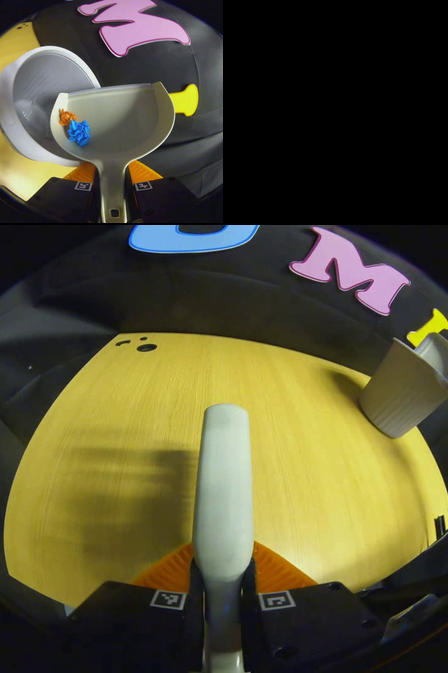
Prompt: What's the distance to the broom handle at (224, 486) from the camera position? (in inches)
Response: 4.6 inches

Prompt: Which has more distance from the camera: pixel (299, 330) or the desktop at (102, 430)?
Response: pixel (299, 330)

Prompt: How far away from the viewer does pixel (135, 445) sit? (in inches)
Response: 10.2 inches

Prompt: Work out how far pixel (220, 388) is from the camera's viewpoint. (in inches)
Response: 14.1 inches

Prompt: What's the camera's distance to pixel (102, 418)? (in inches)
Response: 10.9 inches

Prompt: Say whether pixel (258, 323) is located less than 10 inches from the camera that shot this. Reply YES or NO.
Response: NO

